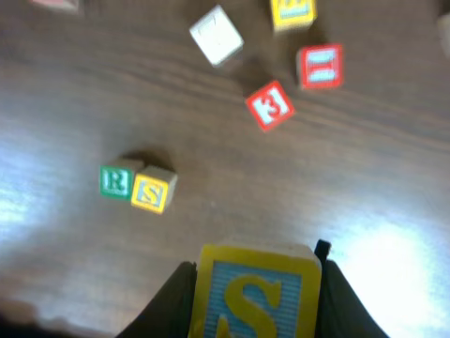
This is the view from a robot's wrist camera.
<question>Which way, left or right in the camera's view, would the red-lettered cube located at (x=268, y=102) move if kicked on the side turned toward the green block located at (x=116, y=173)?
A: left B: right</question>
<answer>B</answer>
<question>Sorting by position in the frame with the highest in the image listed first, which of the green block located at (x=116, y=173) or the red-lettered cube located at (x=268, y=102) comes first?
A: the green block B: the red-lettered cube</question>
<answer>B</answer>
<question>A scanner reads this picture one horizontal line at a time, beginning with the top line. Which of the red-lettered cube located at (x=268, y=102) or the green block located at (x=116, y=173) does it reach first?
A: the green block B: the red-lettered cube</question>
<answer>B</answer>
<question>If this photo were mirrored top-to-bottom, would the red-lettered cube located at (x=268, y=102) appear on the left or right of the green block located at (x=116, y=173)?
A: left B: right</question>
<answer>B</answer>
